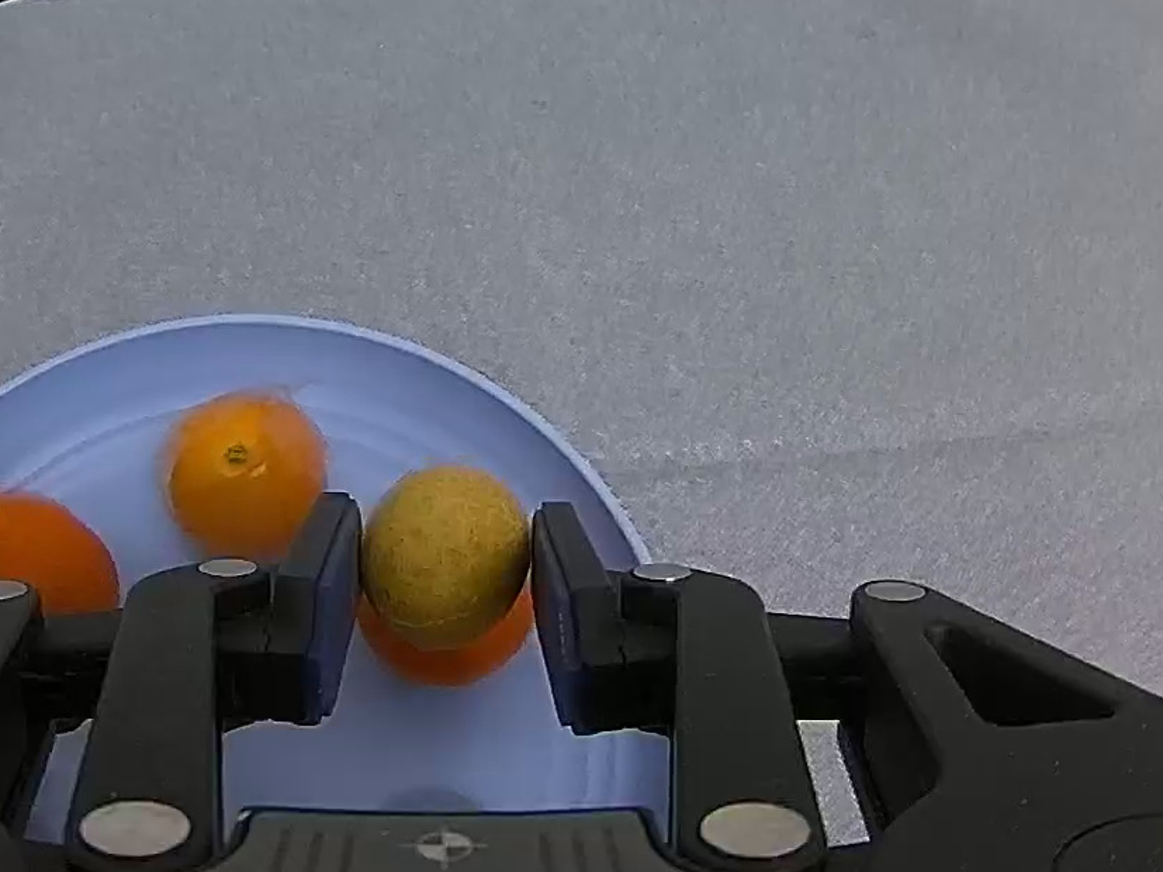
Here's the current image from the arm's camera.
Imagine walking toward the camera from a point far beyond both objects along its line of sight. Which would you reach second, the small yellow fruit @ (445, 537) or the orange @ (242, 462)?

The small yellow fruit

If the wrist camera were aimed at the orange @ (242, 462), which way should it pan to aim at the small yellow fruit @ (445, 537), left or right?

Right

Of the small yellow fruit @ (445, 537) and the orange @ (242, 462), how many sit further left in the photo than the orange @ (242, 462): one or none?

None

